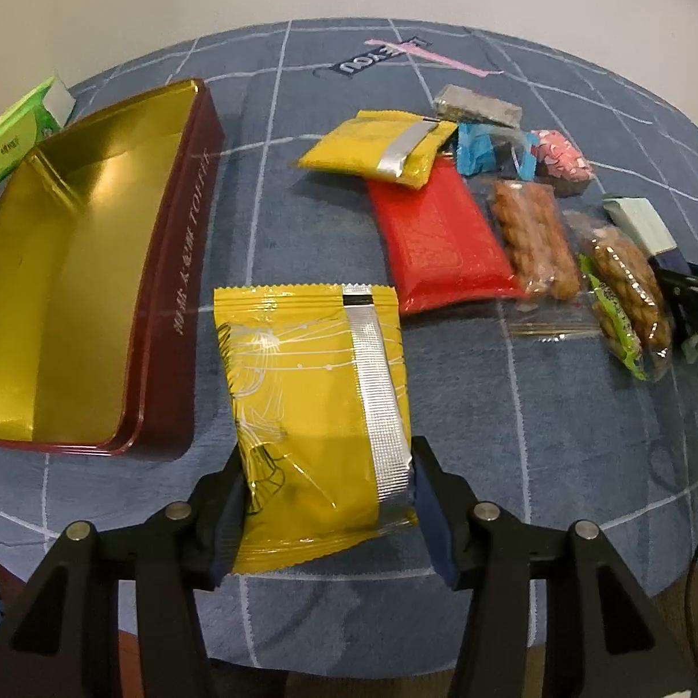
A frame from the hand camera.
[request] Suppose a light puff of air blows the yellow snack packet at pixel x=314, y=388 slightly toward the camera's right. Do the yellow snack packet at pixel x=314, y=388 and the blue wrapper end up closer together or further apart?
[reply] closer together
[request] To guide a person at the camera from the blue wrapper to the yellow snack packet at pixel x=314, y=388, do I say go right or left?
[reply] left
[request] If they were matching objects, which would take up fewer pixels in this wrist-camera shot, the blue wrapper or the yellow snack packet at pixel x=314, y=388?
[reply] the blue wrapper
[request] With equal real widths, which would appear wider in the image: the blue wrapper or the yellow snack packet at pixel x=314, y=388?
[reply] the yellow snack packet
